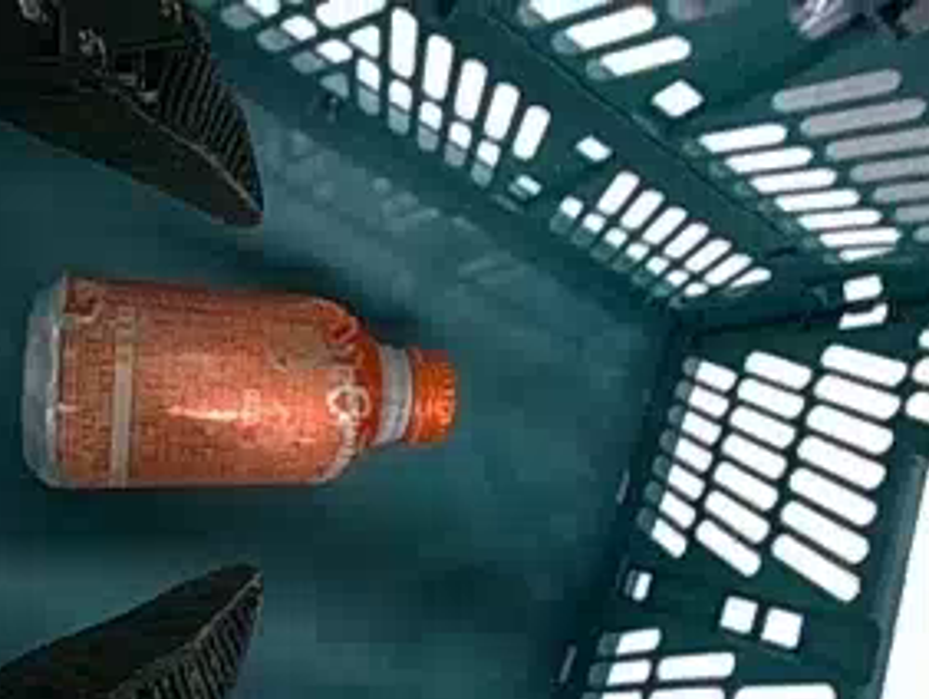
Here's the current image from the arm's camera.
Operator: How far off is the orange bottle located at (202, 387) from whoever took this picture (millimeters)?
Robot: 210 mm
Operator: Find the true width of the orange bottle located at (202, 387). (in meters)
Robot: 0.061 m
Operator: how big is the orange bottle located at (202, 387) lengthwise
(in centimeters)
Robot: 12.9 cm
